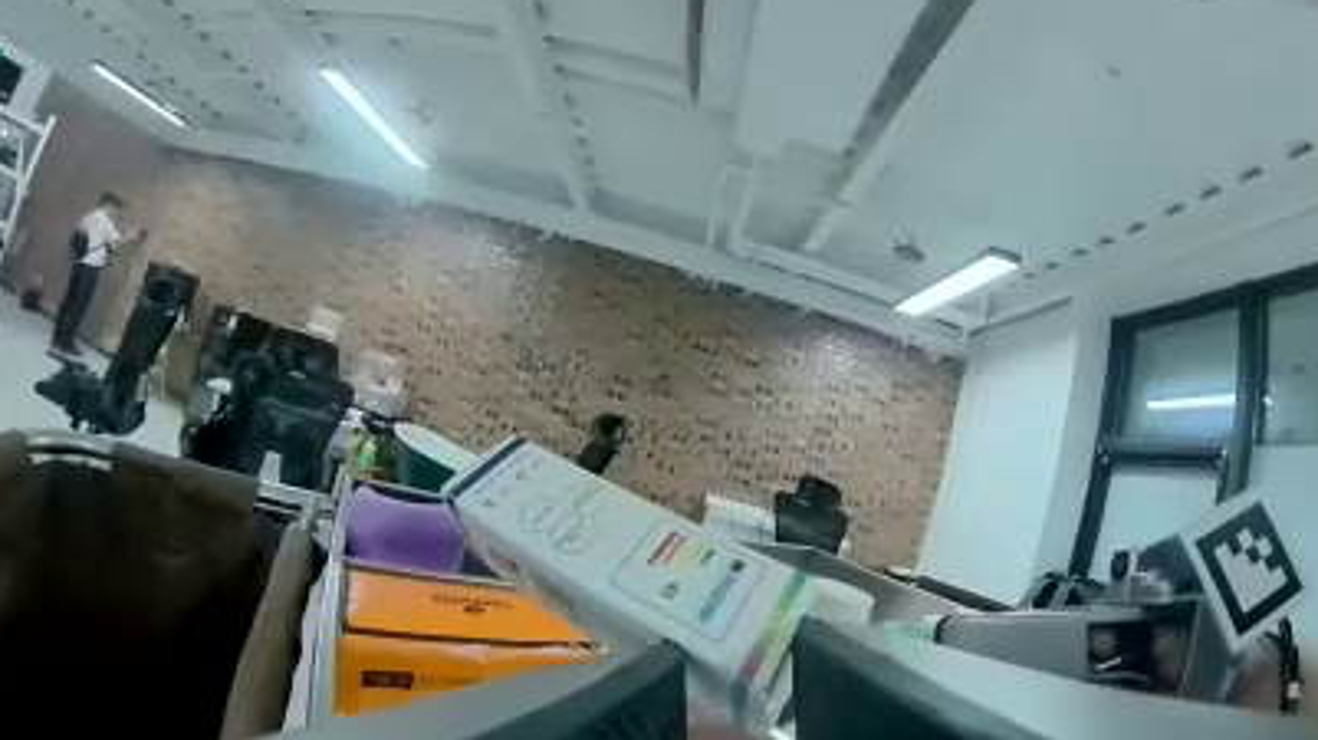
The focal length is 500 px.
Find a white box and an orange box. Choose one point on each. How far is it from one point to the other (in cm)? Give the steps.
White box: pixel (626, 560), depth ≈ 11.3 cm
Orange box: pixel (448, 639), depth ≈ 23.6 cm
Difference across the image ≈ 16.4 cm
Depth difference = 23.6 - 11.3 = 12.3 cm
Total distance = sqrt(difference across the image^2 + depth difference^2) = sqrt(16.4^2 + 12.3^2) = 20.5 cm
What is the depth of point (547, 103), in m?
2.497
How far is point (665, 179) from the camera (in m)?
3.307
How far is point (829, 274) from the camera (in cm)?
374.3
